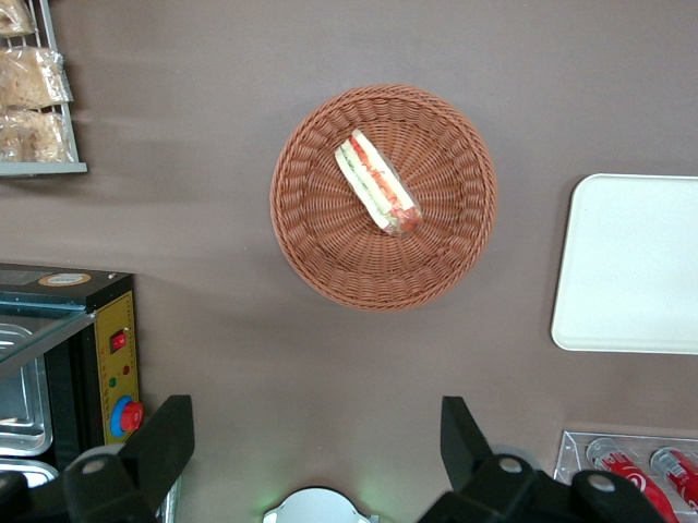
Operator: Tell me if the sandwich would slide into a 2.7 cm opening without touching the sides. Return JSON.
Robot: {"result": false}
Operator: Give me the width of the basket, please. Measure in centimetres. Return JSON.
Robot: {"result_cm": 29.3}
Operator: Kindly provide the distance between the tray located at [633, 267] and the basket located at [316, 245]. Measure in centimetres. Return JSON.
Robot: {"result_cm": 46.5}
